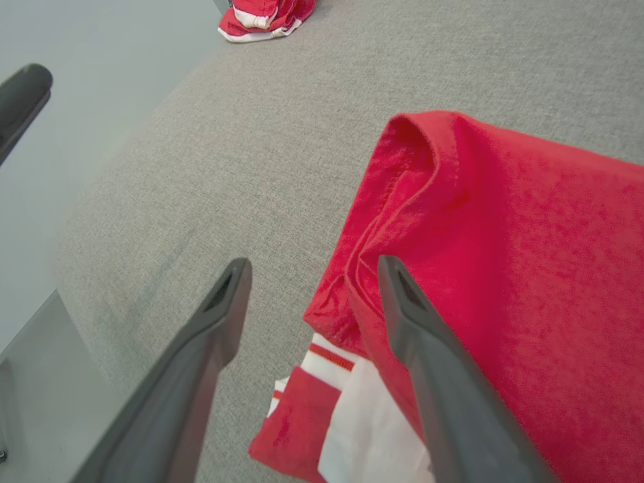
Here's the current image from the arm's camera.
point 106,243 camera range = 0.30 m
point 270,94 camera range = 0.30 m
point 207,155 camera range = 0.29 m
point 308,385 camera range = 0.13 m
point 602,48 camera range = 0.18 m
point 267,255 camera range = 0.20 m
point 283,348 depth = 0.17 m
